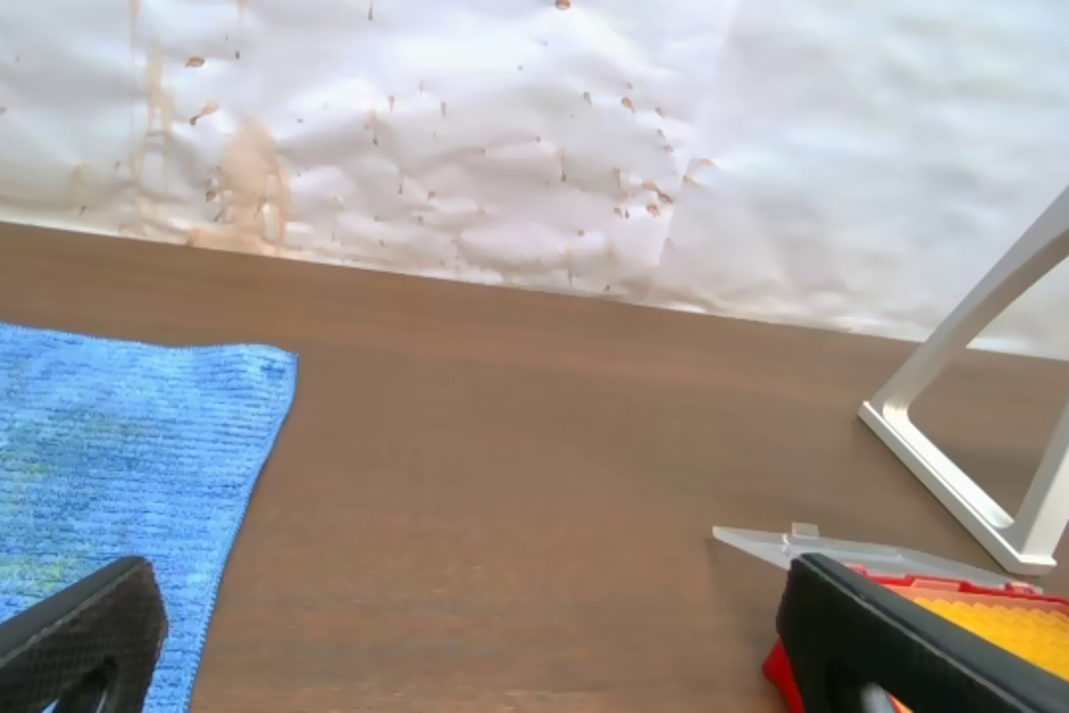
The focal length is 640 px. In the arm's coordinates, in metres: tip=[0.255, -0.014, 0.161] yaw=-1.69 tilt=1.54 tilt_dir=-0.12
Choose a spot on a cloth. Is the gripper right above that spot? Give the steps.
Cloth: at (14, 496)
Where the gripper would land: below the image
Gap right in the image ≈ -0.199 m
Gap up in the image ≈ 0.157 m
Image right, in the arm's axes = (cos(yaw), sin(yaw)) = (cos(-1.69), sin(-1.69)) = (-0.119, -0.993)
Image up, in the arm's axes = (-sin(yaw), cos(yaw)) = (0.993, -0.119)
Move = gap right × image right + gap up × image up = -0.199 × (-0.119, -0.993) + 0.157 × (0.993, -0.119) = (0.180, 0.179) m
New position = tip + move = (0.255, -0.014) + (0.180, 0.179) = (0.435, 0.165) m
Length of the move = √(0.180² + 0.179²) = 0.254 m
Lined up (within 0.02 m)? 0.254 ≥ 0.02, so no
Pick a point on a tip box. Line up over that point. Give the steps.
Tip box: at (1004, 618)
Where the gripper would land: below the image
Gap right in the image ≈ 0.247 m
Gap up in the image ≈ 0.130 m
Image right, in the arm's axes = (cos(yaw), sin(yaw)) = (cos(-1.69), sin(-1.69)) = (-0.119, -0.993)
Image up, in the arm's axes = (-sin(yaw), cos(yaw)) = (0.993, -0.119)
Move = gap right × image right + gap up × image up = 0.247 × (-0.119, -0.993) + 0.130 × (0.993, -0.119) = (0.100, -0.261) m
New position = tip + move = (0.255, -0.014) + (0.100, -0.261) = (0.355, -0.275) m
Length of the move = √(0.100² + (-0.261)²) = 0.280 m
Already lined up (within 0.02 m)? 0.280 ≥ 0.02, so no
